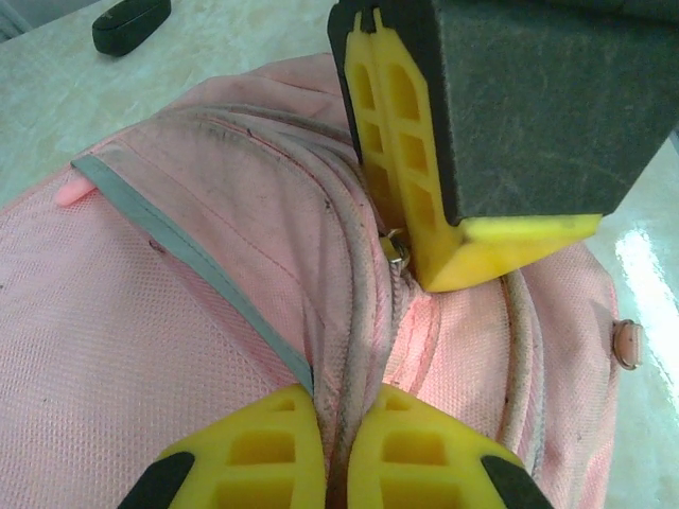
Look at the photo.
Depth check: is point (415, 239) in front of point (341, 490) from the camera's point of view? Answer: No.
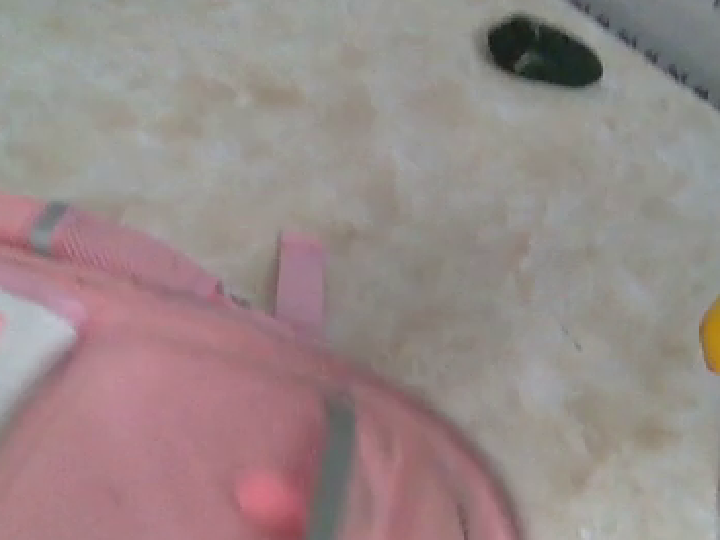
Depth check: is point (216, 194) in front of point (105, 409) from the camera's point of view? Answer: No.
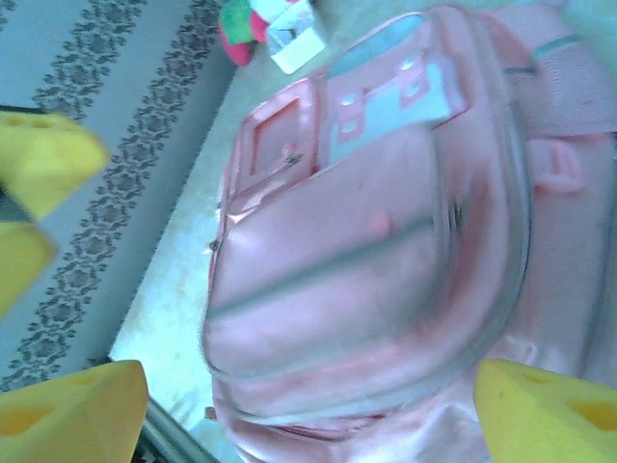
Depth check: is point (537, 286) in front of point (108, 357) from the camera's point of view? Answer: Yes.
